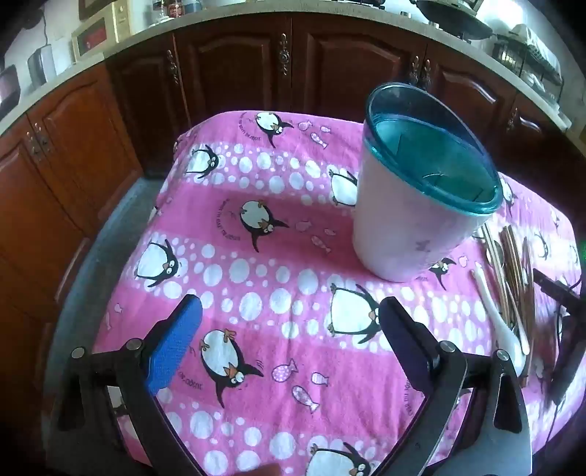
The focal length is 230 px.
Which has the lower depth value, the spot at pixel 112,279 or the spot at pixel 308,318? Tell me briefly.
The spot at pixel 308,318.
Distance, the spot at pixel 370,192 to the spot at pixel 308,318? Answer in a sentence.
It's about 107 millimeters.
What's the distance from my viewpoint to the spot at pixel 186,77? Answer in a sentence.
I'd say 585 millimeters.
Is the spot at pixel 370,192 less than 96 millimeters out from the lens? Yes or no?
No.
